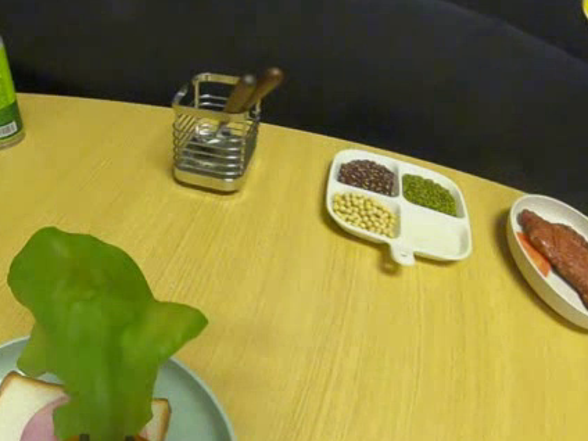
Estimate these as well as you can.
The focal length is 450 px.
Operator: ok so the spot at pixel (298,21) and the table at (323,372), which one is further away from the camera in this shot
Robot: the spot at pixel (298,21)
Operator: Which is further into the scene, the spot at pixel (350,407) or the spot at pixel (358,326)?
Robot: the spot at pixel (358,326)
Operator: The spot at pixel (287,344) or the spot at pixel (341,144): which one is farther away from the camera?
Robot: the spot at pixel (341,144)
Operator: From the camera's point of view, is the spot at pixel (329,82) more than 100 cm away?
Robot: no
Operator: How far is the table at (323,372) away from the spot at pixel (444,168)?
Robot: roughly 41 cm
